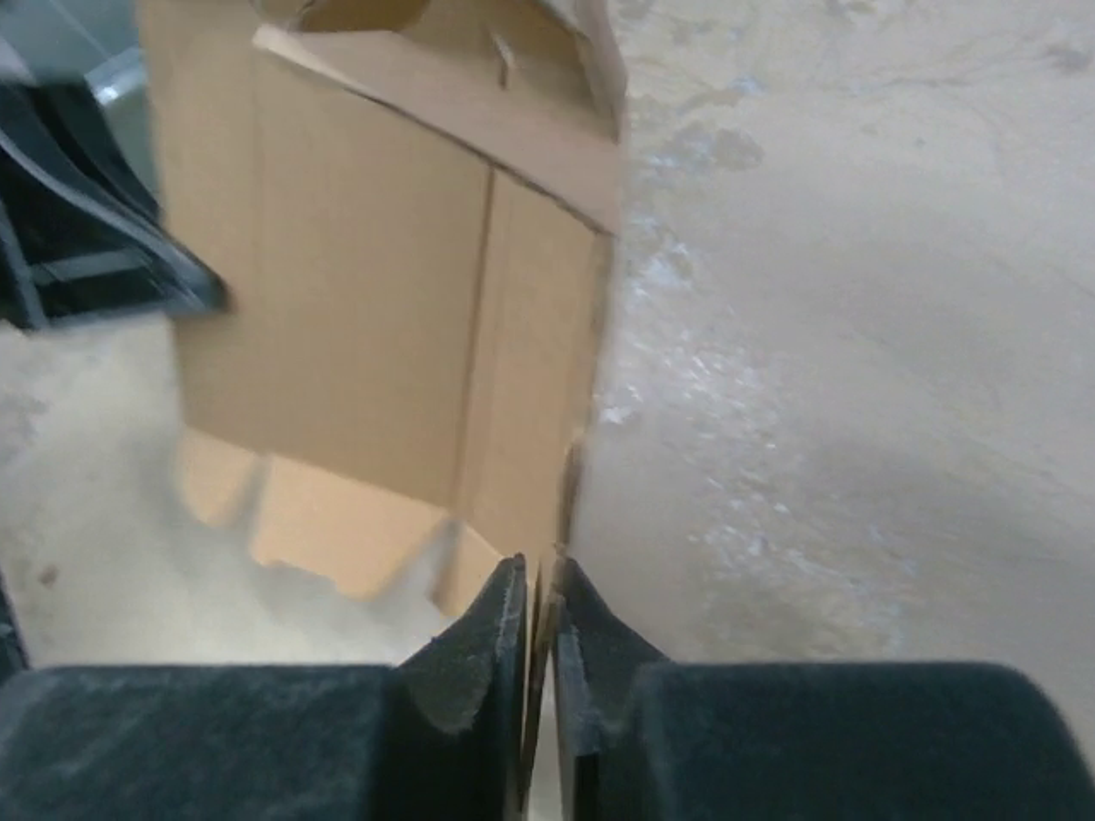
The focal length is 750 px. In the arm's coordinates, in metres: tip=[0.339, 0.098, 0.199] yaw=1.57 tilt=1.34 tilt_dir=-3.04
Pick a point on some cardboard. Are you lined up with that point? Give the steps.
Cardboard: at (366, 221)
Going straight down, the gripper lands at: (727, 747)
Offset right in the picture ≈ -0.068 m
Offset up in the picture ≈ 0.148 m
Picture right, in the arm's axes = (cos(yaw), sin(yaw)) = (cos(1.57), sin(1.57)) = (0.001, 1.000)
Picture up, in the arm's axes = (-sin(yaw), cos(yaw)) = (-1.000, 0.001)
Move = offset right * picture right + offset up * picture up = -0.068 * (0.001, 1.000) + 0.148 * (-1.000, 0.001) = (-0.148, -0.068) m
Goal = tip + move = (0.339, 0.098) + (-0.148, -0.068) = (0.191, 0.030) m
Distance to move = sqrt((-0.148)^2 + (-0.068)^2) = 0.163 m
Lined up (within 0.02 m)? 0.163 >= 0.02, so no
